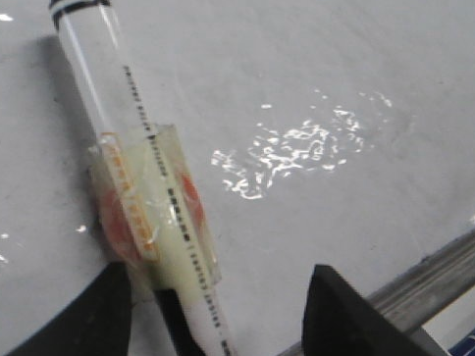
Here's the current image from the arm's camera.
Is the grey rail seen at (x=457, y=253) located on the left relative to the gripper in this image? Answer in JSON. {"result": false}
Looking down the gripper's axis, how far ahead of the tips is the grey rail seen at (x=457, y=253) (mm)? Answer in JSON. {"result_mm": 92}
